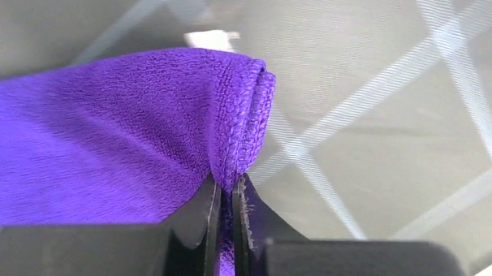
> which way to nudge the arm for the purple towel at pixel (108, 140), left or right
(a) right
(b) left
(b)
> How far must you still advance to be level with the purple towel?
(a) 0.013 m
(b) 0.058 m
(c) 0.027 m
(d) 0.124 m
(a)
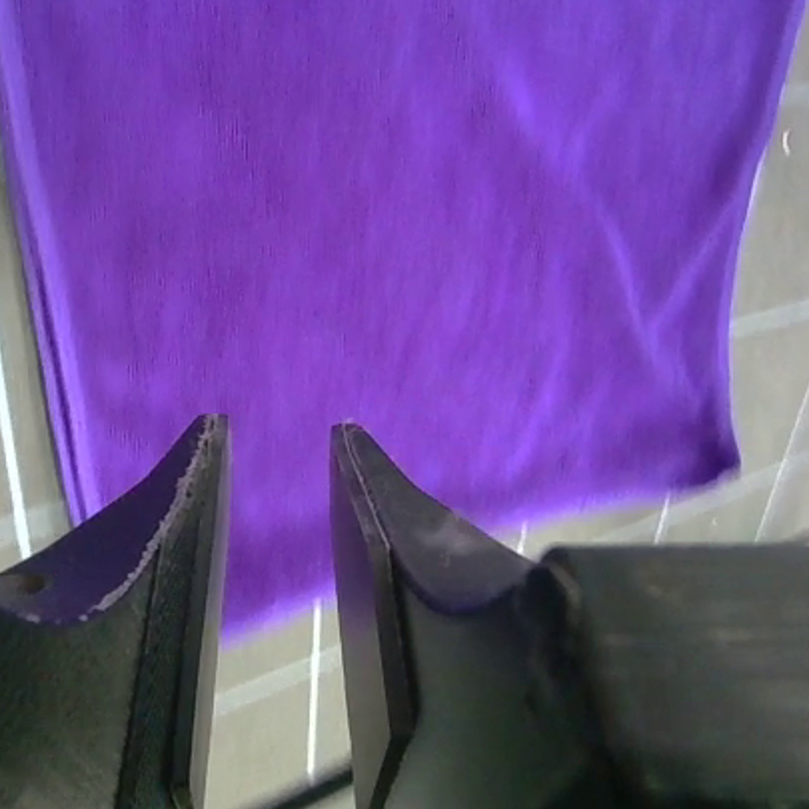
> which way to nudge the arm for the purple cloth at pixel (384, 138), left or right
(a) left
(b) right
(b)
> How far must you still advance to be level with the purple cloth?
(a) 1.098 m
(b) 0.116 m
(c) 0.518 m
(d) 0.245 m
(b)
